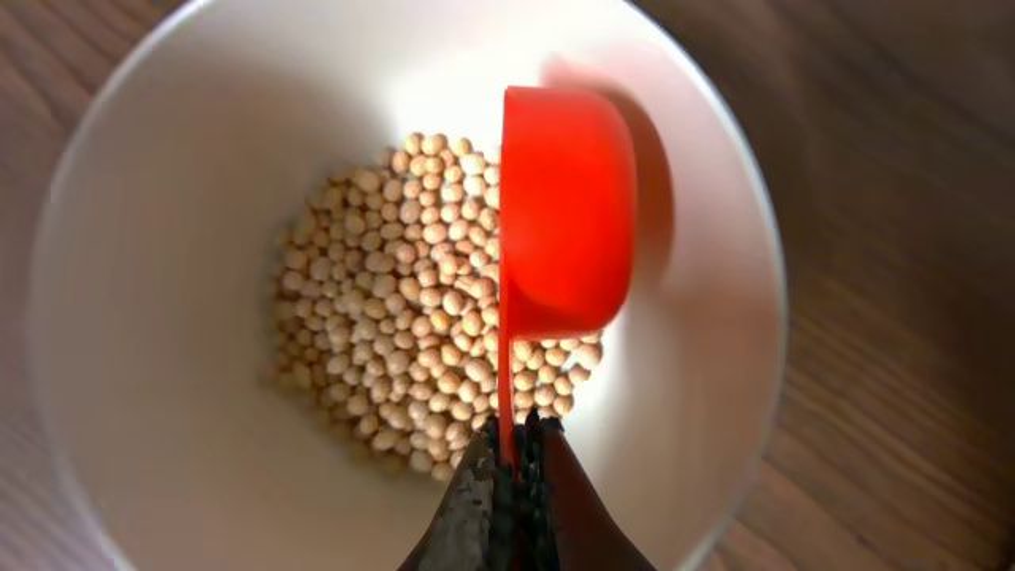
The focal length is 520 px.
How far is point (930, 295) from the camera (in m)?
0.201
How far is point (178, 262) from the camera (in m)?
0.142
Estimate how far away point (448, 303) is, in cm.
16.4
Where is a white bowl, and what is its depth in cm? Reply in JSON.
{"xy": [143, 238], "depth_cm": 13.3}
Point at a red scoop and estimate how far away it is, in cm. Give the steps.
Pixel: (565, 206)
Opposite edges: (498, 283), (628, 283)
Span in the image = 628 − 498 = 130 px
Real span ≈ 2.8 cm
Distance from the camera = focal length × real span / span in the image = 520 × 2.8 / 130 = 11.2 cm
